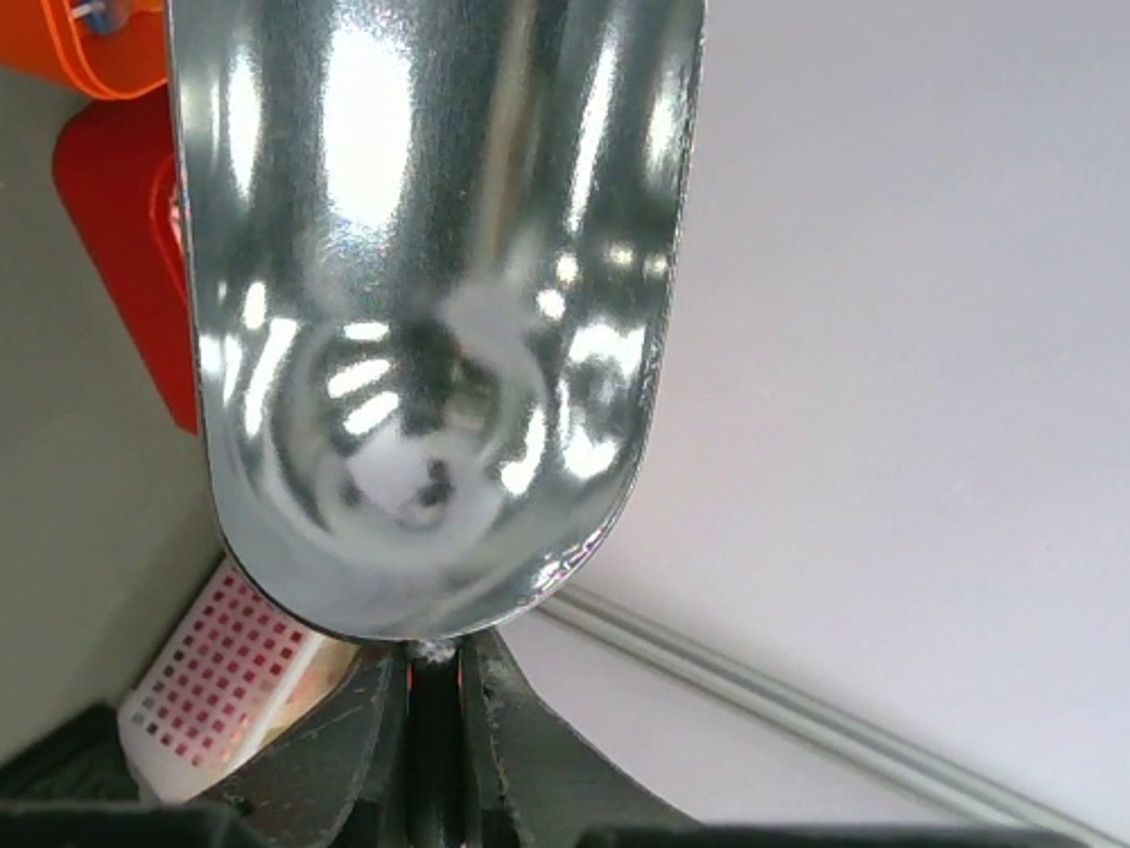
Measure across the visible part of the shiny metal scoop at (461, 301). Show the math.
Actual span ≈ 6.0 cm
Edges: (193, 301), (667, 301)
Apparent span = 667 − 193 = 474 px
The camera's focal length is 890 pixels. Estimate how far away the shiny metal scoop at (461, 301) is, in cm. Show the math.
Distance = focal length × actual span / apparent span = 890 × 6.0 / 474 = 11.3 cm
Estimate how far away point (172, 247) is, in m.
0.342
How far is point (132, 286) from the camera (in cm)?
37.8
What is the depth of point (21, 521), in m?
0.404
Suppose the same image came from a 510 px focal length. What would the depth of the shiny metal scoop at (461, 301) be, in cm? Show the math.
Distance = focal length × actual span / apparent span = 510 × 6.0 / 474 = 6.5 cm
